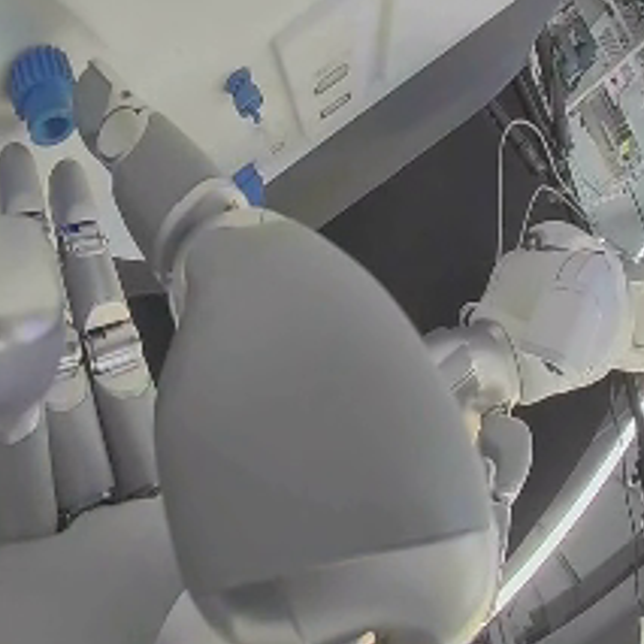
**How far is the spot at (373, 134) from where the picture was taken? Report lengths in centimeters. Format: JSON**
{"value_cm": 40.2}

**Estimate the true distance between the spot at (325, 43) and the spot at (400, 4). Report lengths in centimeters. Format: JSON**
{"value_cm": 5.0}

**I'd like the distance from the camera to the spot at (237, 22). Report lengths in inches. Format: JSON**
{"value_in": 5.8}

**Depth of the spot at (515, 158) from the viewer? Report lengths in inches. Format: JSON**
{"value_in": 31.2}

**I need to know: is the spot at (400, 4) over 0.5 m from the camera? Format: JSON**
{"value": false}

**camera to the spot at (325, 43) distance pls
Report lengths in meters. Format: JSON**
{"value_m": 0.193}

